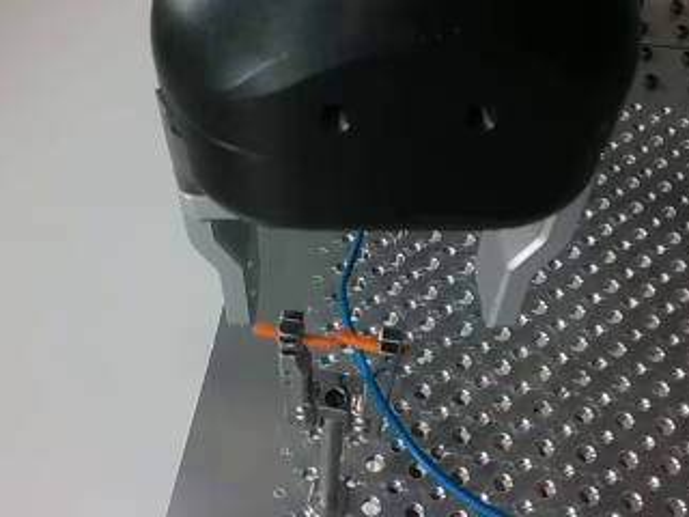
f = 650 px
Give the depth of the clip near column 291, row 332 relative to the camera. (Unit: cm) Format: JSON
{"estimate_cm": 16.4}
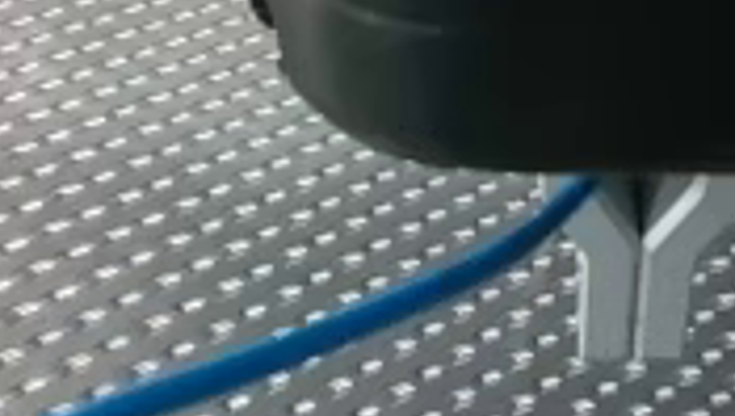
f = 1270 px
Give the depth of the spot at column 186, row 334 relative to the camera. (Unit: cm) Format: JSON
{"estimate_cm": 42.2}
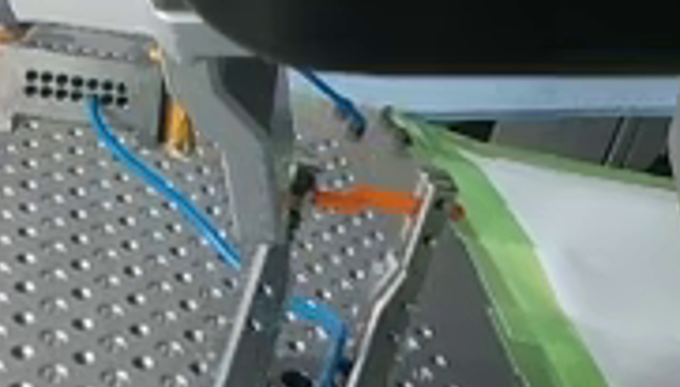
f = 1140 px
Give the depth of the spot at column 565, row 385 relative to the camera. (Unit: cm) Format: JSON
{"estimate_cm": 47.2}
